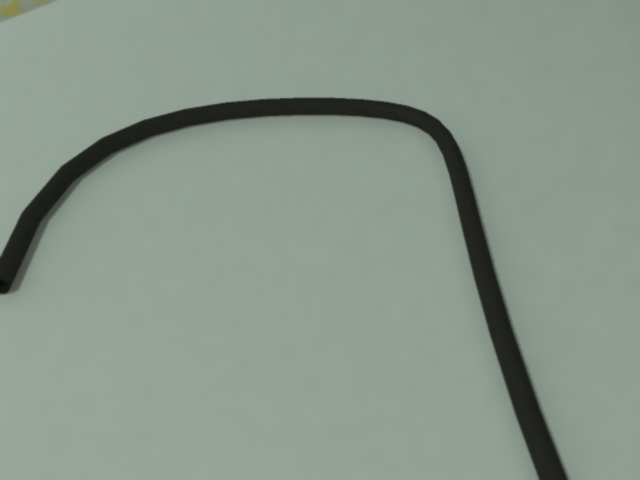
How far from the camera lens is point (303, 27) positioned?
390 mm

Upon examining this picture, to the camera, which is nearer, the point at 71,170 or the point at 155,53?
the point at 71,170

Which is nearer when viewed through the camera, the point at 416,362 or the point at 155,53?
the point at 416,362

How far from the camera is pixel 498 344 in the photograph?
0.812ft

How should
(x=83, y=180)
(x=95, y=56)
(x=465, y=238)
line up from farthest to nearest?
(x=95, y=56) > (x=83, y=180) > (x=465, y=238)

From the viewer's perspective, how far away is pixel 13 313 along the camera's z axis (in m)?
0.258

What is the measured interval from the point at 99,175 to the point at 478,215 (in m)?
0.127

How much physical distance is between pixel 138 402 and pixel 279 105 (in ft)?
0.451

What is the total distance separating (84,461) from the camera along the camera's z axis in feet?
0.727

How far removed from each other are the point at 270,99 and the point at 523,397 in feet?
0.506

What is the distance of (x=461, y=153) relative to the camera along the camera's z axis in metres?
0.315

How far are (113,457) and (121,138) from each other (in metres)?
0.129

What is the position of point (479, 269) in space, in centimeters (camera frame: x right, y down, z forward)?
(4.7, 0.9, 26.9)

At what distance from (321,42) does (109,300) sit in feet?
0.544

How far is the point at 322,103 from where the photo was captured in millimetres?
335

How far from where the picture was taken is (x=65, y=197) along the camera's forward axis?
11.75 inches

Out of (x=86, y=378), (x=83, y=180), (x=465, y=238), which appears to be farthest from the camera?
(x=83, y=180)

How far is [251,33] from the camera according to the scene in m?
0.385

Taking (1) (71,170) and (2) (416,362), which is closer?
(2) (416,362)

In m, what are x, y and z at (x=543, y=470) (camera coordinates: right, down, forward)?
(0.053, 0.055, 0.217)

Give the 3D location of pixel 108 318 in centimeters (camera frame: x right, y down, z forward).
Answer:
(-6.0, 2.2, 25.8)

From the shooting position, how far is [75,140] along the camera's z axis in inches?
12.71

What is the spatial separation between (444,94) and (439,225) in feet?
0.261
